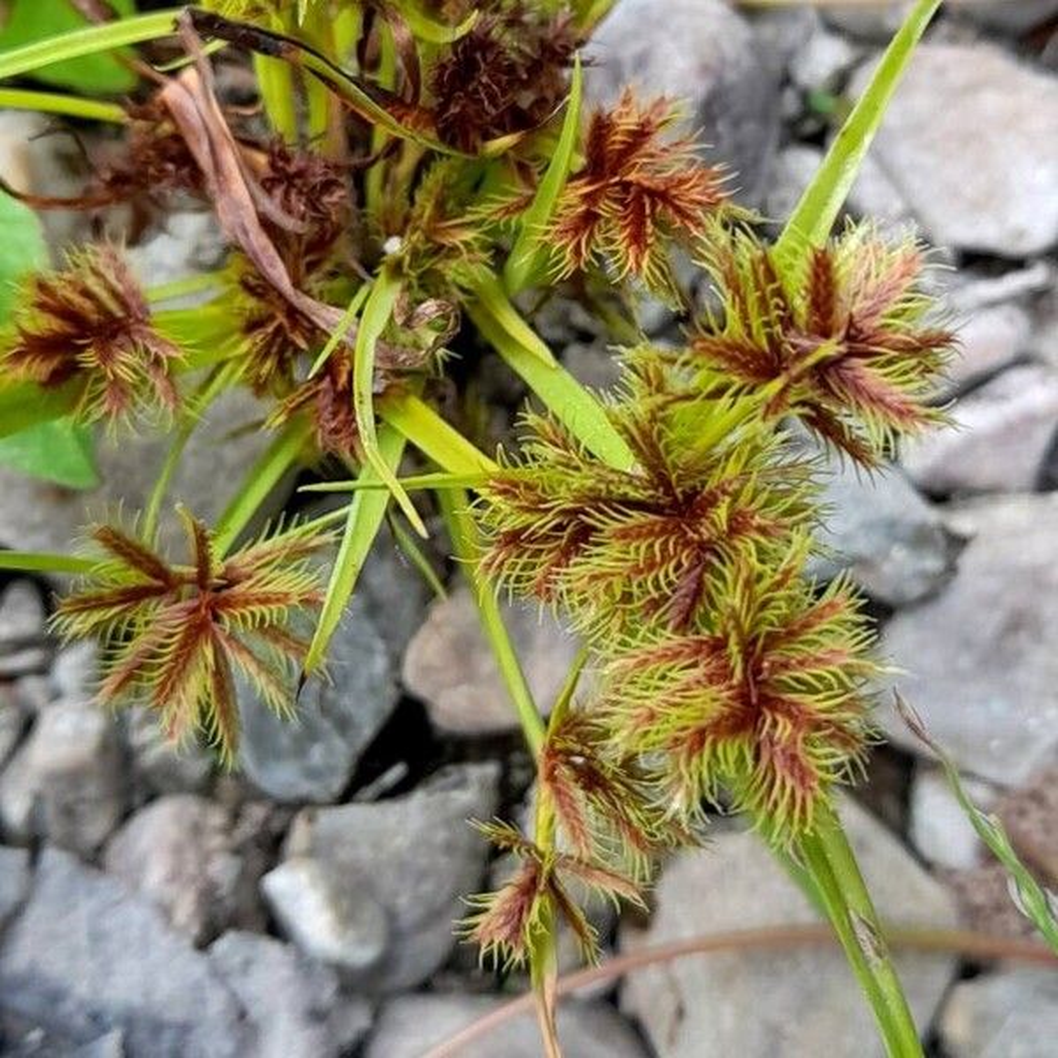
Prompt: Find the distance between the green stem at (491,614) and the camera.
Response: The distance from the camera to the green stem at (491,614) comes out to 14.7 cm.

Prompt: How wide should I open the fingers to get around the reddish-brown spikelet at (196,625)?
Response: The reddish-brown spikelet at (196,625) measures 1.8 cm across.

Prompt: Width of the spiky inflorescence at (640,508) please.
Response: From the image, the width of the spiky inflorescence at (640,508) is estimated at 1.7 cm.

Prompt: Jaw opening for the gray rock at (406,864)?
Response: The width across the gray rock at (406,864) works out to 1.8 cm.

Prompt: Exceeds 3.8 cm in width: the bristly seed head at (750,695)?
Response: Nope.

